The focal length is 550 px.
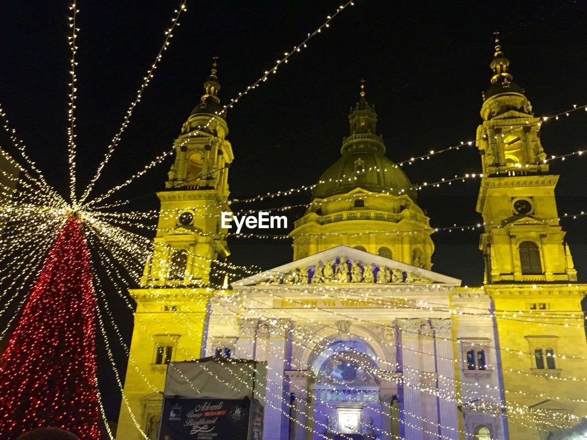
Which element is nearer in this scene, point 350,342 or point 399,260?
point 350,342

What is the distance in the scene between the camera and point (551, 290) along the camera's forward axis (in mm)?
27438

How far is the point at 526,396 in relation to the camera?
1012 inches

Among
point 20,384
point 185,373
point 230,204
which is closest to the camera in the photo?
point 20,384

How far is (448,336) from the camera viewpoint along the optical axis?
26.9 m

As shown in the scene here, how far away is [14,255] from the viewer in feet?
101

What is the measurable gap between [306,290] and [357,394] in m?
5.83

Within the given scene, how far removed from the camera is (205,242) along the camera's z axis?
31844 millimetres

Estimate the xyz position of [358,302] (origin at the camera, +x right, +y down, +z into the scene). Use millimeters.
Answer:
(3348, 4247, 28359)

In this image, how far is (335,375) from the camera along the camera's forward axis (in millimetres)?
28453

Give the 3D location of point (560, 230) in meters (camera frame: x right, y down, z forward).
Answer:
(14.30, 0.58, 29.47)

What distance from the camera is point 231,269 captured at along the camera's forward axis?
3547 centimetres

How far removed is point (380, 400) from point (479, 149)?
679 inches

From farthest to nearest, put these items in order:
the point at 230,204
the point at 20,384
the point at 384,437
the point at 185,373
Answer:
the point at 230,204, the point at 384,437, the point at 185,373, the point at 20,384

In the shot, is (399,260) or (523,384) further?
(399,260)

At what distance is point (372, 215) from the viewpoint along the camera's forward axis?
128 feet

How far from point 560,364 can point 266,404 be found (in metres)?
14.1

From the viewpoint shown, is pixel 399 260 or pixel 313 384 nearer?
pixel 313 384

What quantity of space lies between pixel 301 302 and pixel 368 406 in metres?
6.14

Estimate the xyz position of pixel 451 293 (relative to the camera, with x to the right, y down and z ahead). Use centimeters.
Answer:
(805, 376, 2808)

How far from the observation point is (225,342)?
28.8 m

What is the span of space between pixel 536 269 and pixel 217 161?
63.6 feet

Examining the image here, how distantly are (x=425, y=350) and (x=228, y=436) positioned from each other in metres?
14.4
